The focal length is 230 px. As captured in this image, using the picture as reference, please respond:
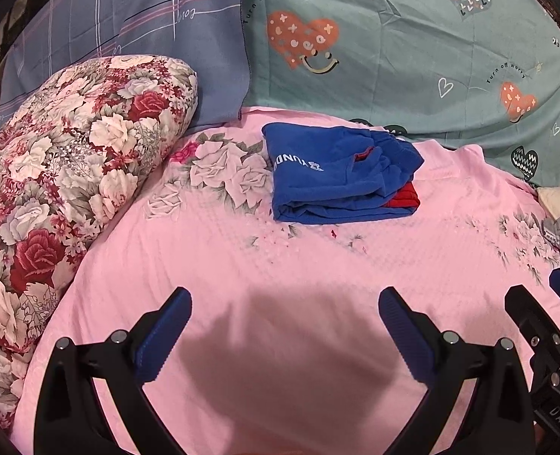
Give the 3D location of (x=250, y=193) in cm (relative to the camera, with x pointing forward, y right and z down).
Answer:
(30.4, -4.0, -4.6)

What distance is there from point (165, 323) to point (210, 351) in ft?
0.352

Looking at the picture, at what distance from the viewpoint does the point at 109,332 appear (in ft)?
0.527

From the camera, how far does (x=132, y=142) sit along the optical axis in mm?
261

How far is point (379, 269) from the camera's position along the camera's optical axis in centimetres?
23.2

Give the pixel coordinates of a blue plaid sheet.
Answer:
(133,32)

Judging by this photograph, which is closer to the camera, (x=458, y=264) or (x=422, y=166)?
(x=458, y=264)

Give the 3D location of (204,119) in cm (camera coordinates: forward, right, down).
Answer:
(41.1, -15.2, -21.4)

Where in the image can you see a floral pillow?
(69, 179)

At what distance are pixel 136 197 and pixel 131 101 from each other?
0.155m

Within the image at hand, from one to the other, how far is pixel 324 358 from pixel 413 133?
19.23 inches

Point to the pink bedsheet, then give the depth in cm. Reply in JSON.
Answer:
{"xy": [284, 269], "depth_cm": 23.1}

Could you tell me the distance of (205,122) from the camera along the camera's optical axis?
0.411 meters

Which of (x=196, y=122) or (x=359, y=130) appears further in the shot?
(x=196, y=122)

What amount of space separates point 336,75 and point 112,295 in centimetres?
54.3

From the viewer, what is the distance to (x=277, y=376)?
15.6 centimetres

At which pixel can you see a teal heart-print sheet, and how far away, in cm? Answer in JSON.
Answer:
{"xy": [397, 59], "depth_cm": 34.2}

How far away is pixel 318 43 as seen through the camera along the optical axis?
35.9cm

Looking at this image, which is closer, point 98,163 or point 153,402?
point 153,402

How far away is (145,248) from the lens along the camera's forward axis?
0.775 feet

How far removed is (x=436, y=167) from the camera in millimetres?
366
